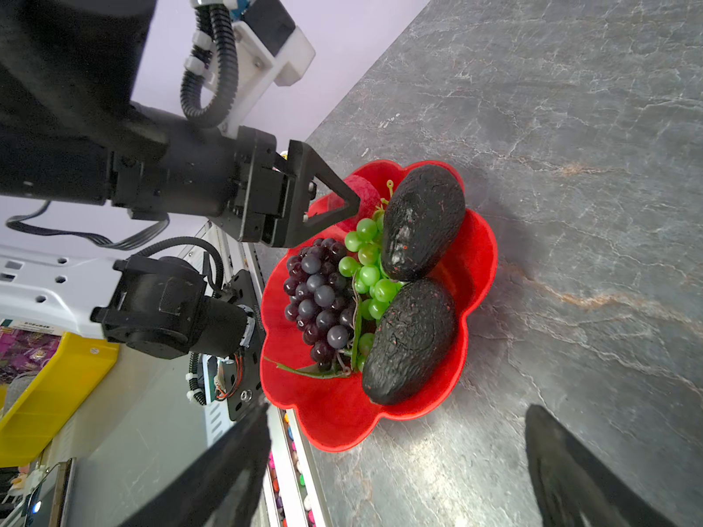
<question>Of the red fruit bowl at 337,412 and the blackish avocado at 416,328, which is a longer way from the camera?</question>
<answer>the red fruit bowl</answer>
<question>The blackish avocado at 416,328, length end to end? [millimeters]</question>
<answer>~89 millimetres</answer>
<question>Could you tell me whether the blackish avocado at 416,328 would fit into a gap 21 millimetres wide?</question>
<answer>no</answer>
